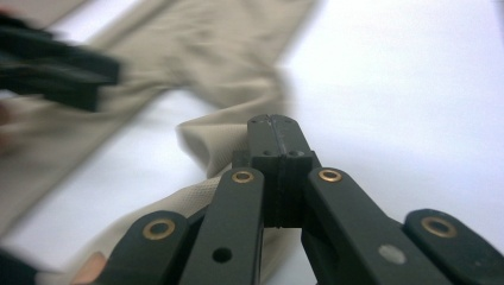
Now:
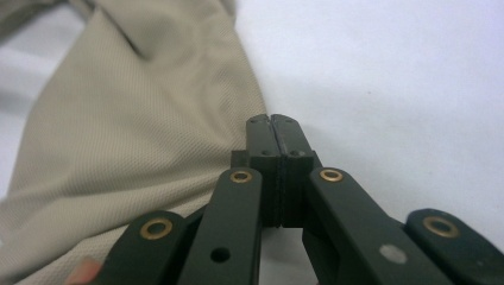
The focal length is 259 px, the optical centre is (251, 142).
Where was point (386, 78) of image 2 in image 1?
[406, 139]
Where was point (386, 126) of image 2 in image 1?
[408, 174]
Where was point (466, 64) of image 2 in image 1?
[467, 127]
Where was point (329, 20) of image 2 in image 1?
[361, 96]
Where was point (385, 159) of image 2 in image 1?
[409, 198]
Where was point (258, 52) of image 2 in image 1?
[310, 122]
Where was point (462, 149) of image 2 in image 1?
[467, 190]
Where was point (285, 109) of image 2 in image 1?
[334, 163]
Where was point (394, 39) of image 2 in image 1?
[410, 109]
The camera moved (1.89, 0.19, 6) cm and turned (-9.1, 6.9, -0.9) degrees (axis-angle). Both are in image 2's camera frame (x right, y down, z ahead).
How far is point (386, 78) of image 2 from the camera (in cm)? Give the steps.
In image 1: (406, 139)
Lens distortion: small
Corrected for the turn = (406, 139) rotated by (9.1, -6.9, 0.9) degrees = (368, 101)
Disparity in y = 101 - 78 = 23 px
Pixels from centre = 101 - 142 = -41 px
Depth = (focal length * move down - pixels from centre * move ahead) / disparity = (259 * 0.19 - (-41) * 6) / 23 = (49.21 - (-246)) / 23 = 295.21 / 23 = 12.8 cm
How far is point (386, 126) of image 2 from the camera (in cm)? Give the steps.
In image 1: (408, 174)
Lens distortion: small
Corrected for the turn = (408, 174) rotated by (9.1, -6.9, 0.9) degrees = (367, 134)
Disparity in x = 367 - 386 = -19 px
Pixels from centre = 367 - 251 = 116 px
Depth = (focal length * move right - pixels from centre * move ahead) / disparity = (259 * 1.89 - 116 * 6) / (-19) = (489.51 - 696) / (-19) = -206.49 / (-19) = 10.9 cm
